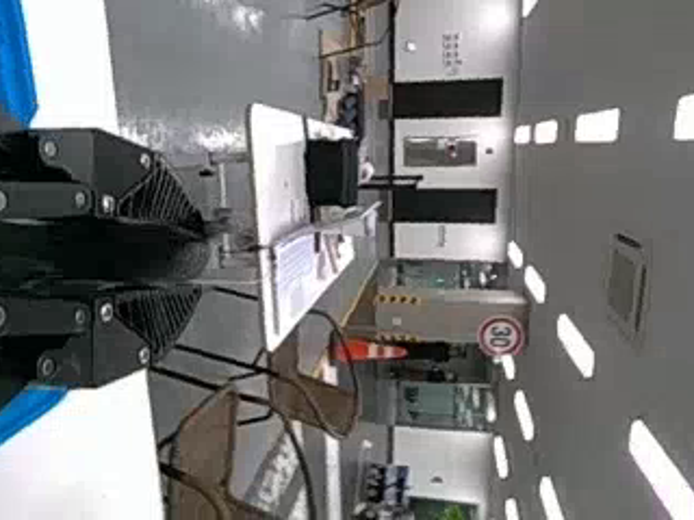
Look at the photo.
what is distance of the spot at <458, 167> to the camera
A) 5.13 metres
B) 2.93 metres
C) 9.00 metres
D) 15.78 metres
C) 9.00 metres
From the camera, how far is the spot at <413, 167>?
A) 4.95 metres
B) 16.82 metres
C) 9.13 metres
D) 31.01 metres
C) 9.13 metres
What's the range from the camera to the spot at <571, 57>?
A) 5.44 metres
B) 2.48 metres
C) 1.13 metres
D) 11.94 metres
A) 5.44 metres
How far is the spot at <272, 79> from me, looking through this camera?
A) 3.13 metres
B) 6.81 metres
A) 3.13 metres
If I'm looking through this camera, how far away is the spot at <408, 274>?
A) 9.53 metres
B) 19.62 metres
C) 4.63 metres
A) 9.53 metres
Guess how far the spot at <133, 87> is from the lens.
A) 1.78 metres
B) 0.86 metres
A) 1.78 metres
